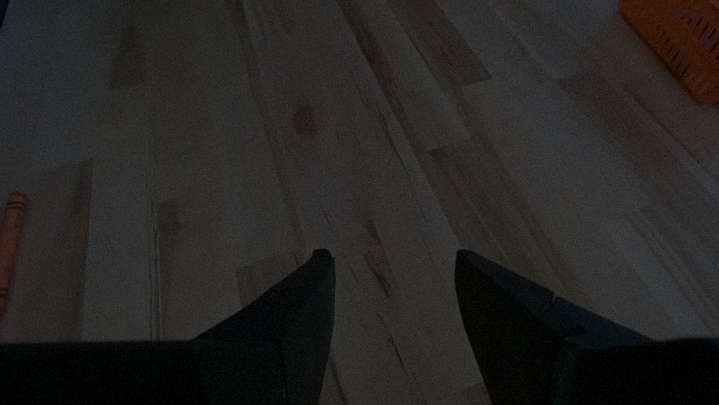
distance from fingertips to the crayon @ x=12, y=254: 0.257m
